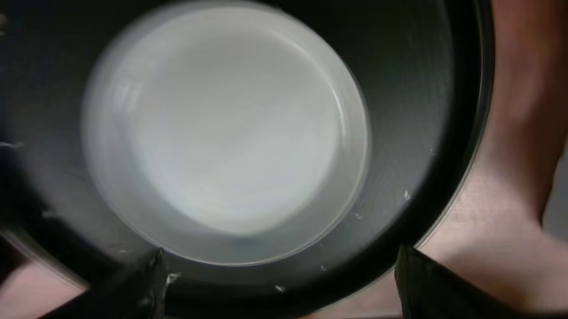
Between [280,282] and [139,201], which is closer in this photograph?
[139,201]

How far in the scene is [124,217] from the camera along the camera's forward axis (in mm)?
230

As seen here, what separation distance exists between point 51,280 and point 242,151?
0.685 feet

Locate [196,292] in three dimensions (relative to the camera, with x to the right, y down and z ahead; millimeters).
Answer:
(-80, 121, 261)

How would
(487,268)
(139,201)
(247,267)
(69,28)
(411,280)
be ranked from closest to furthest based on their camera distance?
(411,280)
(69,28)
(139,201)
(247,267)
(487,268)

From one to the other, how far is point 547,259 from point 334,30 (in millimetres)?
300

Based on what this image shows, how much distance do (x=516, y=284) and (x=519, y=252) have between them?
0.132ft

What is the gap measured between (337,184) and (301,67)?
0.095 meters

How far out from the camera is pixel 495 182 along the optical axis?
0.244 meters

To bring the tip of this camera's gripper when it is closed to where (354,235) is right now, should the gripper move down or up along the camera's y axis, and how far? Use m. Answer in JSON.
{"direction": "down", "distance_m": 0.031}

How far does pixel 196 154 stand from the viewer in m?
0.215

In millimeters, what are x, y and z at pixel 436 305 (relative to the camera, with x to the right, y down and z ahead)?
(38, 37, 73)

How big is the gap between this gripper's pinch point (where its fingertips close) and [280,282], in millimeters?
185

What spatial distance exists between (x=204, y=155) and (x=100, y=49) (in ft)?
0.315

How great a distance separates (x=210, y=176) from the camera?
222 mm

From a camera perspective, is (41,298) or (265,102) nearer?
(265,102)

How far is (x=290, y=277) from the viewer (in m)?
0.262

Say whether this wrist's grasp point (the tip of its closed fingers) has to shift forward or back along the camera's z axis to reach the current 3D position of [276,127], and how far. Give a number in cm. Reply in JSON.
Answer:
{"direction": "forward", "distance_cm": 11.6}

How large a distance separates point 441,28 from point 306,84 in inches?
3.90

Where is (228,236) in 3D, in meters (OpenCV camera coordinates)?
(-0.047, 0.063, 0.241)

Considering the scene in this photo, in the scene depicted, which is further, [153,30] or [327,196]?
[327,196]

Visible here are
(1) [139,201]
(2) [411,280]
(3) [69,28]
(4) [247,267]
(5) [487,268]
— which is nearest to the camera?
(2) [411,280]

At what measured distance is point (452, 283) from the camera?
0.220ft

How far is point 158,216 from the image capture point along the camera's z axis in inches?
9.11

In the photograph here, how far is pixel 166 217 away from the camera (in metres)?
0.232

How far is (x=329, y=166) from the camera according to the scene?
22.5cm

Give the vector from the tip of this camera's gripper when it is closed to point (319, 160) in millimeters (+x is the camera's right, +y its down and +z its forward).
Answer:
(27, -33, 128)
